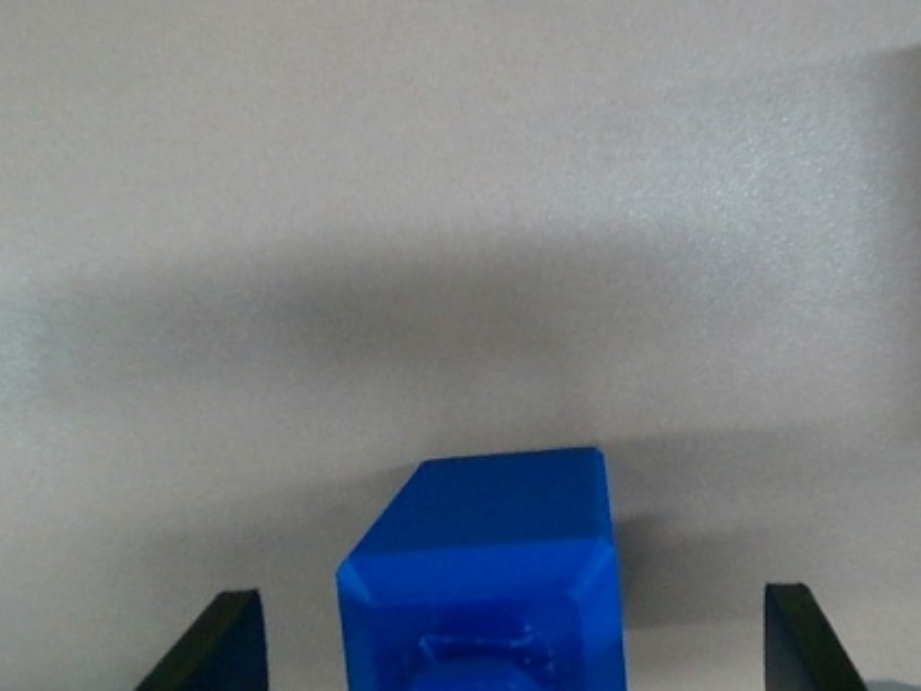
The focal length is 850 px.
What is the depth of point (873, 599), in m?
0.203
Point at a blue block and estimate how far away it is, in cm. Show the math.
Pixel: (481, 586)
Opposite edges: (345, 648), (620, 626)
Size in pixels = √((620 - 345)² + (648 - 626)²) = 276 px
True size ≈ 4.5 cm
Depth = focal length · true size / size in pixels = 850 · 4.5 / 276 = 13.9 cm
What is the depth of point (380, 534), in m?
0.152
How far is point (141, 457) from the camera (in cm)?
20.3
